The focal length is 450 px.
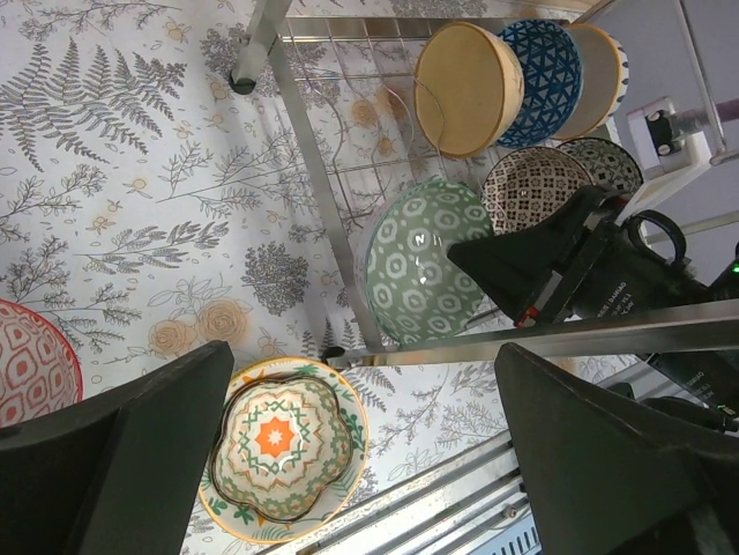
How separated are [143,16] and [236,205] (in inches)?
6.84

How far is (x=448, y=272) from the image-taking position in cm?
35.5

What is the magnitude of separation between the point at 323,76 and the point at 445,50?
119 mm

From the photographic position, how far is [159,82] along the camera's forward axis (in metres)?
0.369

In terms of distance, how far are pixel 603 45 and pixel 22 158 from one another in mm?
492

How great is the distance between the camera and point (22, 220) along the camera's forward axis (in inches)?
12.32

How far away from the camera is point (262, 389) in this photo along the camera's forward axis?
1.070 ft

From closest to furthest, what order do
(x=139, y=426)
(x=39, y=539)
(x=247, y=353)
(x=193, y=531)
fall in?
(x=39, y=539) < (x=139, y=426) < (x=193, y=531) < (x=247, y=353)

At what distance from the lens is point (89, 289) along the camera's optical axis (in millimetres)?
325

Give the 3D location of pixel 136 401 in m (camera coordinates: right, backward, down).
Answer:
(-0.045, -0.086, 0.023)

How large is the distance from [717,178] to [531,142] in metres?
0.375

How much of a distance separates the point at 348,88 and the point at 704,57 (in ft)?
1.685

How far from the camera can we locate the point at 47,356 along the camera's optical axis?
0.288m

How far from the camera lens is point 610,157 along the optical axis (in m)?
0.417

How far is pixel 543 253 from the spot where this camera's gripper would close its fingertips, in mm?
196

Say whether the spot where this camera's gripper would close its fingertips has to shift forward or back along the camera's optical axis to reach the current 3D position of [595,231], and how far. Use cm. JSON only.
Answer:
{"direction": "forward", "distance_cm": 10.9}

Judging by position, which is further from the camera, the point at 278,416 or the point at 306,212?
the point at 306,212

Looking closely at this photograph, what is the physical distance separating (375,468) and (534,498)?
32.2cm

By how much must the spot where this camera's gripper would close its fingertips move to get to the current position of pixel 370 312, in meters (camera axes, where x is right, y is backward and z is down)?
(0.003, -0.191, 0.003)

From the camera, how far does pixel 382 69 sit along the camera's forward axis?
47.4cm

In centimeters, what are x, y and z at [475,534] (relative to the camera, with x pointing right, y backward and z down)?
(10.2, -43.8, 24.7)

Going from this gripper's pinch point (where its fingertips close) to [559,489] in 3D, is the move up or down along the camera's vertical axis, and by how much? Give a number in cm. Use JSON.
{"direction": "down", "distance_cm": 2.4}

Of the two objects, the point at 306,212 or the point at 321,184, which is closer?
the point at 321,184

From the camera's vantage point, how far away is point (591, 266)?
268 millimetres

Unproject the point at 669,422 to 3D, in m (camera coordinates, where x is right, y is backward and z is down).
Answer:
(0.052, -0.077, 0.024)

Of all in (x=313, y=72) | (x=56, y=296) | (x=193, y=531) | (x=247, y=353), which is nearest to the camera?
(x=193, y=531)

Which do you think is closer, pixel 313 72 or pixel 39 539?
pixel 39 539
